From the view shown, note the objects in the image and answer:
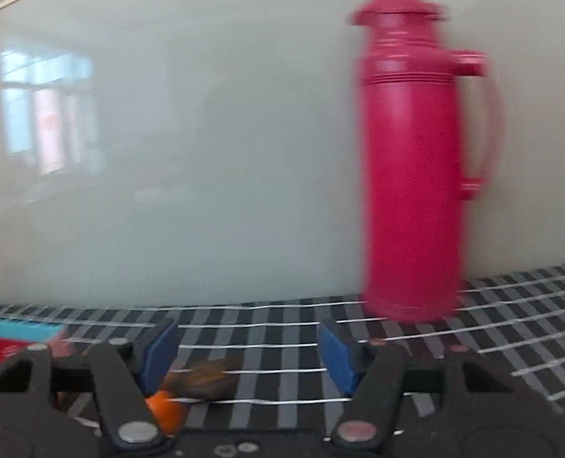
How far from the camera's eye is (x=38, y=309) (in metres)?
0.495

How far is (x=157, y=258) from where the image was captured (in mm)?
523

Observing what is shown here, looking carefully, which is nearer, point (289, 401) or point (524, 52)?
point (289, 401)

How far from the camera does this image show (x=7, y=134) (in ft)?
1.569

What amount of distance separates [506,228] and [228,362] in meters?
0.458

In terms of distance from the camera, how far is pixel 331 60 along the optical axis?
0.462 metres

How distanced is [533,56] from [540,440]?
2.061 feet

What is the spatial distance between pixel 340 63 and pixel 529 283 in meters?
0.421

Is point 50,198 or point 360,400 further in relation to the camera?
point 50,198

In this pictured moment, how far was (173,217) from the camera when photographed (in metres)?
0.511

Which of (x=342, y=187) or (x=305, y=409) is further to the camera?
(x=342, y=187)

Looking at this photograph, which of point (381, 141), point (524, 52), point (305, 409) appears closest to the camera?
point (305, 409)

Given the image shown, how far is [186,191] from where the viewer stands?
50.3 cm

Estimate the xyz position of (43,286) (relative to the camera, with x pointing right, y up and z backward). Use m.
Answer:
(-0.408, -0.097, -0.537)

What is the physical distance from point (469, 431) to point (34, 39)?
2.213 ft

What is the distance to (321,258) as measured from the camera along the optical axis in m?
0.522

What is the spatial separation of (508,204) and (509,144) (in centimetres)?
9.2

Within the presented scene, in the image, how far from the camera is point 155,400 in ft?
0.842

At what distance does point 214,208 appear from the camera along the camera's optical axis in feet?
1.666

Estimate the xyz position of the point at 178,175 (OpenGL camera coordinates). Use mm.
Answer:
(-143, 74, -498)

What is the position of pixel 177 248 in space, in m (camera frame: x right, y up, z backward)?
(-0.150, -0.028, -0.520)

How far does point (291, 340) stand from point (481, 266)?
1.100ft

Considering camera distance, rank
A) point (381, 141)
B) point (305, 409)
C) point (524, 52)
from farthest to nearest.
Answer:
point (524, 52) → point (381, 141) → point (305, 409)
